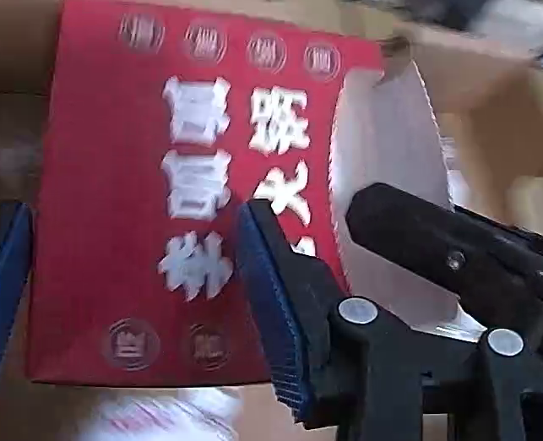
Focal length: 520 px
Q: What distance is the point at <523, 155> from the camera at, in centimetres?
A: about 29.6 centimetres
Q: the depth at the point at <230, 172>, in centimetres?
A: about 13.0 centimetres
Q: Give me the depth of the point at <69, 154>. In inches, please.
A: about 4.5 inches
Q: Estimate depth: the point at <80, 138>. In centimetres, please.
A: about 11.6 centimetres
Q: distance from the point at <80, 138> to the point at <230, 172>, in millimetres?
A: about 38 millimetres
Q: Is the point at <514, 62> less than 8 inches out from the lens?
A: no
